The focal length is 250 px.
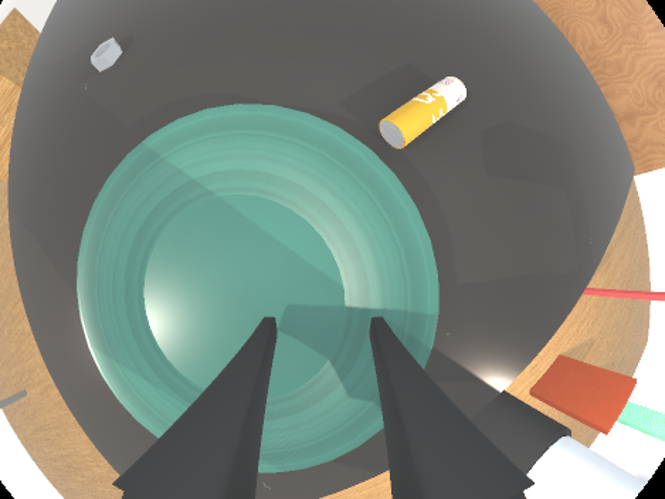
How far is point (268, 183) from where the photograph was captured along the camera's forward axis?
0.366 feet

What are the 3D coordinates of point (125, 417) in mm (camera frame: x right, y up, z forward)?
(-139, -117, 101)

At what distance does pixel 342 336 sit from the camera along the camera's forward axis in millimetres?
115

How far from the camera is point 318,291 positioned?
0.115 meters

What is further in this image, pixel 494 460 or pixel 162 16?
pixel 162 16

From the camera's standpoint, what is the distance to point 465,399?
0.128 metres

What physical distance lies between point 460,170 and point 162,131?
16.4 centimetres

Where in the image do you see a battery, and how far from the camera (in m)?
[421, 112], 0.110 m

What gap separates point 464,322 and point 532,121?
17.6 cm

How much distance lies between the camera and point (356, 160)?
0.342 ft

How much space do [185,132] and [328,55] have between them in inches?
3.91

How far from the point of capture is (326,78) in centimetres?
12.4

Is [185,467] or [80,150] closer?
[185,467]

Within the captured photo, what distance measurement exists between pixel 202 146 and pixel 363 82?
3.90 inches

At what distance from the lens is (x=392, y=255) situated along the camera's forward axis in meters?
0.109

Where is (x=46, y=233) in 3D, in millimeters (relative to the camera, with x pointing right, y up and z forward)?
(-213, 10, 97)

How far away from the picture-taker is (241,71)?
11.8 cm

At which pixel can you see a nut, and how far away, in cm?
(111, 58), 10.0 cm

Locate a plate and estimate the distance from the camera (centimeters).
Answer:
(247,254), 11.2 centimeters
